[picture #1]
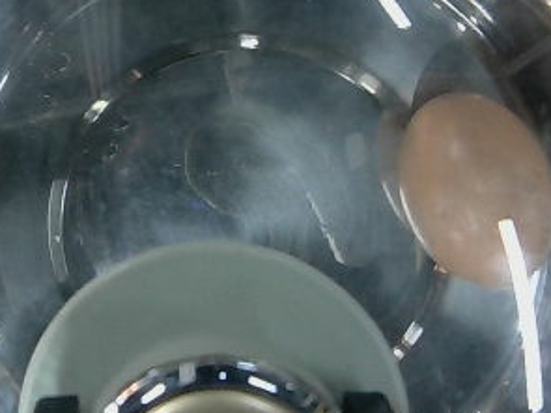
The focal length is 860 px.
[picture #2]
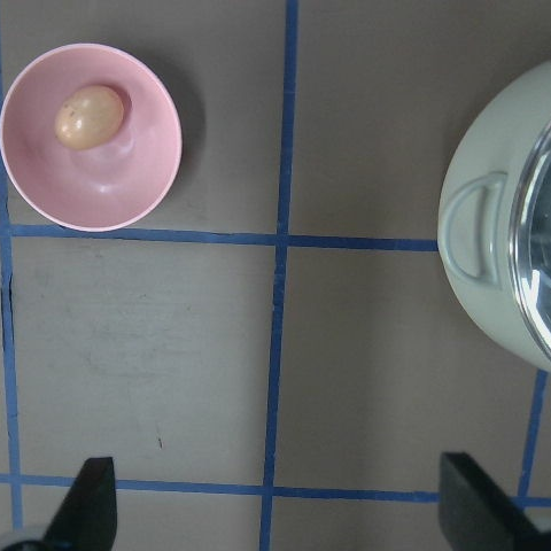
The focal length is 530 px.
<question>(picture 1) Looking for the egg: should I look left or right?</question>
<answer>right</answer>
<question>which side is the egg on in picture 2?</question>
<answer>left</answer>
